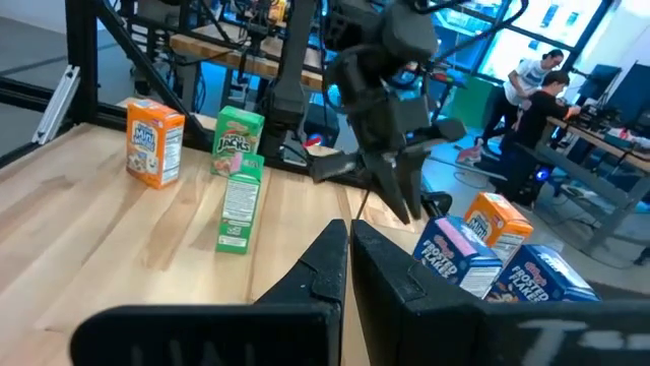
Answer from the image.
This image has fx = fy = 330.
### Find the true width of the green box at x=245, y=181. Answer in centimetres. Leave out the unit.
3.7

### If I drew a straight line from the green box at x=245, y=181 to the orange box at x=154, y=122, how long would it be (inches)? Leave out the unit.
7.8

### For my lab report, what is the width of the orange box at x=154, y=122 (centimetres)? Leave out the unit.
8.2

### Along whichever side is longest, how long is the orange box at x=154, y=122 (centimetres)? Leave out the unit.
13.3

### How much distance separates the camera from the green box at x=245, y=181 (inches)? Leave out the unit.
15.8

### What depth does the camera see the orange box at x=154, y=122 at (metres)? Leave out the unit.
0.488

